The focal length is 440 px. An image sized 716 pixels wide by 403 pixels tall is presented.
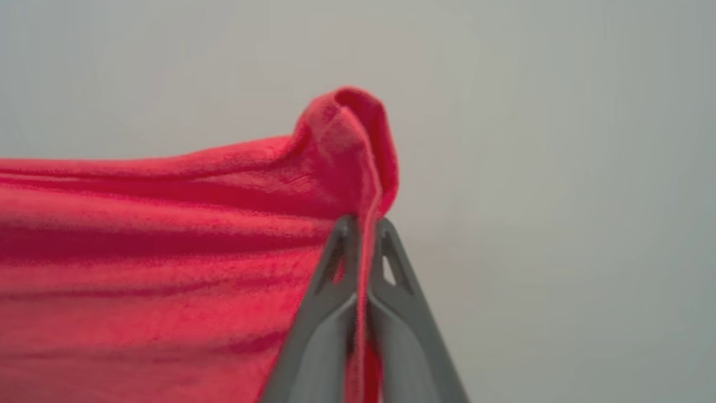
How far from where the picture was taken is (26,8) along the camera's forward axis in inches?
14.92

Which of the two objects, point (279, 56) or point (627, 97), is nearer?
point (627, 97)

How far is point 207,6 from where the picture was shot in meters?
0.37

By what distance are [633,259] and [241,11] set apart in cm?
37.7

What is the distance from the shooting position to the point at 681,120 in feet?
1.09

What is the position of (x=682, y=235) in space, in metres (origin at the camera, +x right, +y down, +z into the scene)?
(0.237, 0.025, 0.318)

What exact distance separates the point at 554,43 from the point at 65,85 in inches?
17.09

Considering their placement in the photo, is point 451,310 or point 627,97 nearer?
point 627,97

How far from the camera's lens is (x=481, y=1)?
34.4 cm

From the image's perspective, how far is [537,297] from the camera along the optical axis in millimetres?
379

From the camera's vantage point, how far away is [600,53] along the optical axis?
1.094 feet

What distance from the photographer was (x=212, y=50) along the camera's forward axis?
14.82 inches

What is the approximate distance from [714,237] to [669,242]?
0.096ft

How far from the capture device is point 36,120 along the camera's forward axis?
0.41 metres

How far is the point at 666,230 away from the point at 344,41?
0.949ft

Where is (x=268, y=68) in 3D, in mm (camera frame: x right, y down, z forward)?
(-79, -118, 379)

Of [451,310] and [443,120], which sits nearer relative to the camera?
[443,120]
